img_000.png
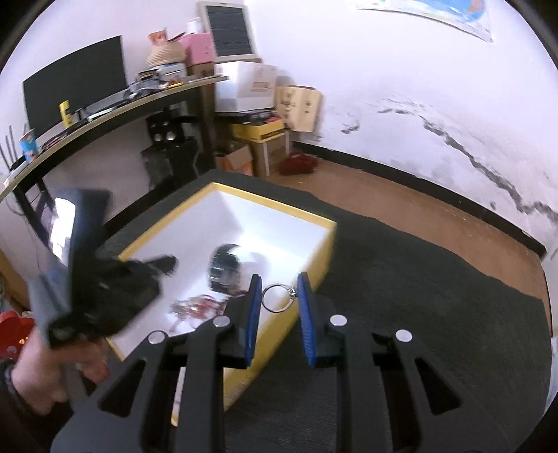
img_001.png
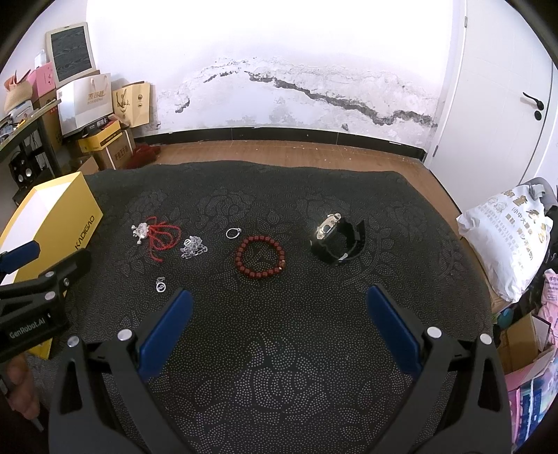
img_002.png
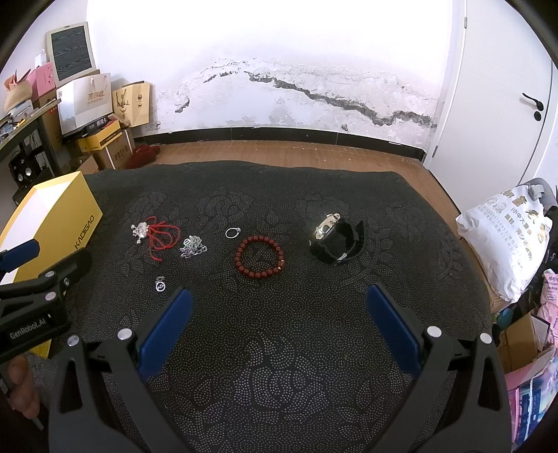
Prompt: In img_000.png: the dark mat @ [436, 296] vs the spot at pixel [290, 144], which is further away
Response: My answer is the spot at pixel [290, 144].

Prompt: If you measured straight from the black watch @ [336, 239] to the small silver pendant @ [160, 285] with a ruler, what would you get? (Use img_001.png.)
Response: Roughly 23.5 centimeters.

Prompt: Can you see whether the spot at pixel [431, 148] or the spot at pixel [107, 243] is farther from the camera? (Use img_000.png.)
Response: Farther: the spot at pixel [431, 148]

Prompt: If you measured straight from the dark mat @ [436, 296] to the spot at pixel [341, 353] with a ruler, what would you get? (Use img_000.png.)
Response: It's about 35.5 centimeters.

